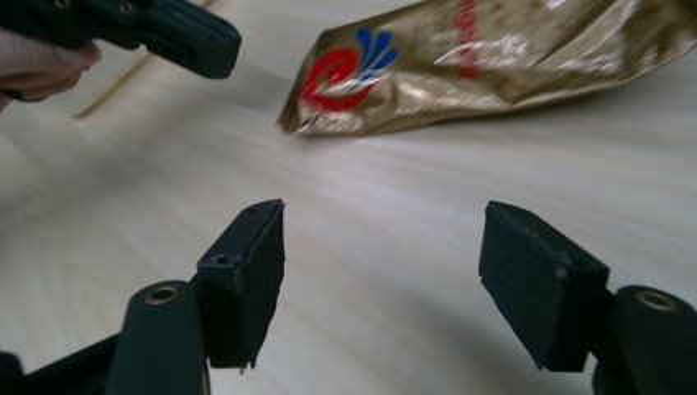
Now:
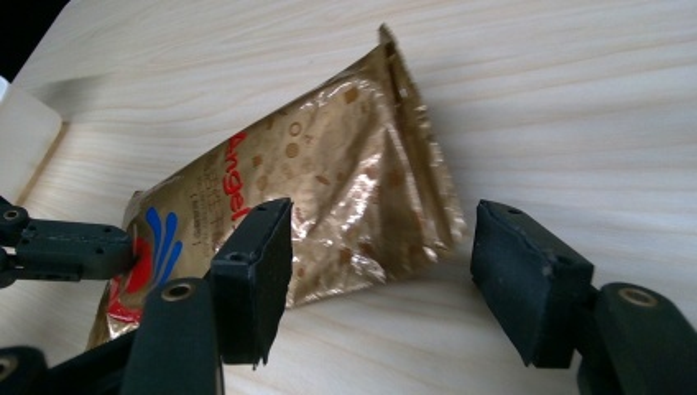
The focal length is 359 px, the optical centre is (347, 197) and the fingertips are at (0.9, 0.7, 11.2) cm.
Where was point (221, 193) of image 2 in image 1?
[448, 25]
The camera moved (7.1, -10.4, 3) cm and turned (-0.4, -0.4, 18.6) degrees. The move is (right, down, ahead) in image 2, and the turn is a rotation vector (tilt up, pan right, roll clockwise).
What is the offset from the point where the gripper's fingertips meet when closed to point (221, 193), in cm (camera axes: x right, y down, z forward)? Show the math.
Same point in image 1: (448, 25)
Lens distortion: small
Without the rotation = (448, 25) rotated by (0.4, 0.4, -18.6) degrees = (390, -2)
Disparity in y = -2 - 193 = -195 px
Pixels from centre = -2 - 197 = -199 px
Depth = (focal length · move down - pixels from centre · move ahead) / disparity = (359 · (-10.4) - (-199) · 3) / (-195) = (-3733.6 - (-597)) / (-195) = -3136.6 / (-195) = 16.1 cm
Right of the camera = (x - centre x) · depth / focal length = (221 - 347) · 16.1 / 359 = -5.7 cm
Down from the camera = (y - centre y) · depth / focal length = (193 - 197) · 16.1 / 359 = -0.2 cm
Offset = (right, down, depth) - fingertips = (-5.7, -0.2, 16.1) - (0.9, 0.7, 11.2) = (-6.6, -0.9, 4.9) cm
If I closed now, would that point be between the fingertips? no
